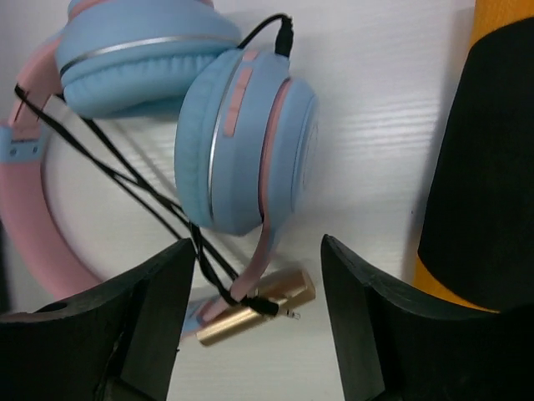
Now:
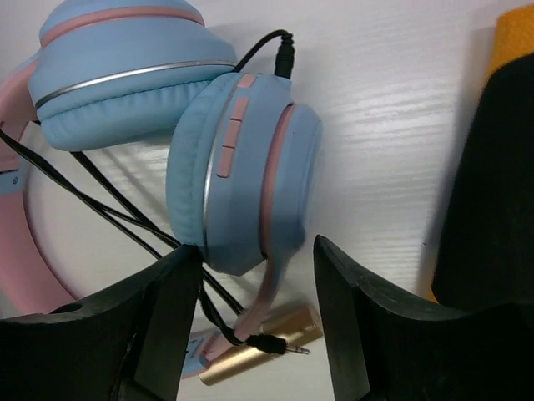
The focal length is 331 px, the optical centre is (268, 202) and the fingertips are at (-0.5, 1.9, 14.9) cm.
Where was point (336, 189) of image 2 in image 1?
[329, 165]
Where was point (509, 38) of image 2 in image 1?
[487, 13]
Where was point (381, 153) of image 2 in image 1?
[370, 134]
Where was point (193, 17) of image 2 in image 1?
out of view
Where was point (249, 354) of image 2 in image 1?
[244, 316]
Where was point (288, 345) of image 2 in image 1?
[280, 309]
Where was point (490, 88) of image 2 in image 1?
[469, 60]
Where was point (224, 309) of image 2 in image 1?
[221, 274]
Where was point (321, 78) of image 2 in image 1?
[318, 64]
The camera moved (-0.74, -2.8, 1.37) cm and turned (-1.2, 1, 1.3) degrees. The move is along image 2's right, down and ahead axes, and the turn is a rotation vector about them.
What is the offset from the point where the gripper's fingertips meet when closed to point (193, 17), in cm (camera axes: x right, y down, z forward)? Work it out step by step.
Same point in image 1: out of view, so can't triangulate
Estimated depth ~ 13.4 cm
Right of the camera = (x - centre x) * depth / focal length = (193 - 268) * 13.4 / 331 = -3.0 cm
Down from the camera = (y - centre y) * depth / focal length = (17 - 202) * 13.4 / 331 = -7.5 cm
Offset = (right, down, depth) - fingertips = (-3.0, -7.5, 13.4) - (-0.5, 1.9, 14.9) = (-2.5, -9.4, -1.5) cm
Would the fingertips close on that exact spot? no
